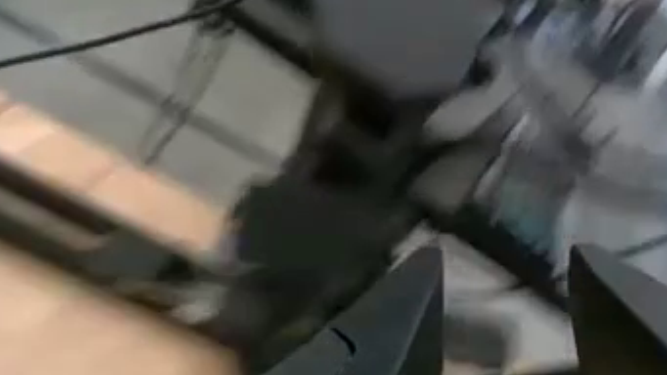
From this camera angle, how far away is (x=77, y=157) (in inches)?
27.85

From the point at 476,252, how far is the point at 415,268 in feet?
2.468

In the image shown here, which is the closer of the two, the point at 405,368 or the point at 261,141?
the point at 405,368

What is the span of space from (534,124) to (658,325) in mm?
1141

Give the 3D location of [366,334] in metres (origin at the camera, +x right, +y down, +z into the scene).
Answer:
(0.004, 0.017, 0.074)

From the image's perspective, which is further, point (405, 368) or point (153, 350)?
point (153, 350)

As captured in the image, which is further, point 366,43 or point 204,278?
point 204,278

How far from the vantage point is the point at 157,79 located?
8.696 ft

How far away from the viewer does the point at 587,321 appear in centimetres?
9.0

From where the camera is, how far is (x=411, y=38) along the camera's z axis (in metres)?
0.247

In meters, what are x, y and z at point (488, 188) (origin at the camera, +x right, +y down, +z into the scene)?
(0.212, 0.002, 0.846)

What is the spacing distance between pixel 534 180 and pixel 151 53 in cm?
220.6

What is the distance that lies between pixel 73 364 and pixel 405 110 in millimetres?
379

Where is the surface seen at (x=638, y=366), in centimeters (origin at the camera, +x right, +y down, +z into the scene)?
(3.7, 2.2, 7.2)

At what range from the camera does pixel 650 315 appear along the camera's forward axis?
7.2cm

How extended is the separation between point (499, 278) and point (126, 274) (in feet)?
1.540

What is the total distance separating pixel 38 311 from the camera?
1.793 feet

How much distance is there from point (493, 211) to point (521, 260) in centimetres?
7.1

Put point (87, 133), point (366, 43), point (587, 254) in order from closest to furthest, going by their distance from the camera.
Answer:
1. point (587, 254)
2. point (366, 43)
3. point (87, 133)

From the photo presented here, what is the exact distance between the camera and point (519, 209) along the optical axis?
33.16 inches

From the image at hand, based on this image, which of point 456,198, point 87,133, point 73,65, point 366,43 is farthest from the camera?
point 73,65

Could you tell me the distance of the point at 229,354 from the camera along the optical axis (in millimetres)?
586

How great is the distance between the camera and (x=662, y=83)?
13.889ft
